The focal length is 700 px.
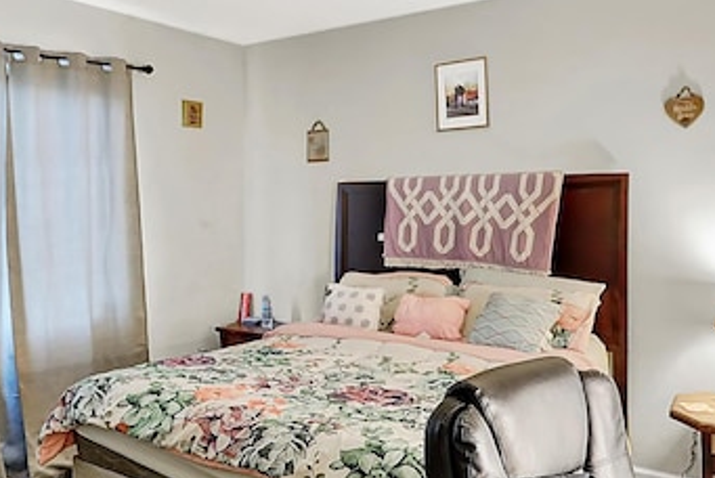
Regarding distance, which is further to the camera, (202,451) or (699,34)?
(699,34)

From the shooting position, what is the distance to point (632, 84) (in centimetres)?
362

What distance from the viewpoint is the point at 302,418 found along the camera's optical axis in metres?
2.24

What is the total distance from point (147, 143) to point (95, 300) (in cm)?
101

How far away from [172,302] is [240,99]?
1518 millimetres

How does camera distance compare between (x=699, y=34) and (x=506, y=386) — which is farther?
(x=699, y=34)

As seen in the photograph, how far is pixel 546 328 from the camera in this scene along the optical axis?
3347 millimetres

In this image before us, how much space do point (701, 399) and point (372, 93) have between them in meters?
2.41

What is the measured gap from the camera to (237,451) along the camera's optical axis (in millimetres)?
2175

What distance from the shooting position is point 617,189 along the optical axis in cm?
364

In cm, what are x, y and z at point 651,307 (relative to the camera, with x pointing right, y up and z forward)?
(140, -33, 361)

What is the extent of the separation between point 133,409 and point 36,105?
1.84m

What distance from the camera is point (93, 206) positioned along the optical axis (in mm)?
3715

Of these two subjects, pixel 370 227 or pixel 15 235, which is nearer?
pixel 15 235

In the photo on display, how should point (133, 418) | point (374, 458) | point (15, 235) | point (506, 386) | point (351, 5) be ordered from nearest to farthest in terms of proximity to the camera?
1. point (506, 386)
2. point (374, 458)
3. point (133, 418)
4. point (15, 235)
5. point (351, 5)

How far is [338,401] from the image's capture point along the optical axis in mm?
2468

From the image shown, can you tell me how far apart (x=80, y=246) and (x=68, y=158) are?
477 mm

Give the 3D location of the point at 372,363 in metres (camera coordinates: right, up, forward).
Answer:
(0.05, -0.54, 3.10)

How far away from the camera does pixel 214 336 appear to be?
15.2ft

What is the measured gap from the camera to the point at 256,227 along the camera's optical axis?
4.88 m

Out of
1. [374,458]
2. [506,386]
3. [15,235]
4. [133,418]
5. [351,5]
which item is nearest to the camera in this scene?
[506,386]

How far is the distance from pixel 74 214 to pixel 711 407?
3.12 m

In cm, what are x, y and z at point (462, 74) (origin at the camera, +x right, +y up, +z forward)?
(58, 93, 407)
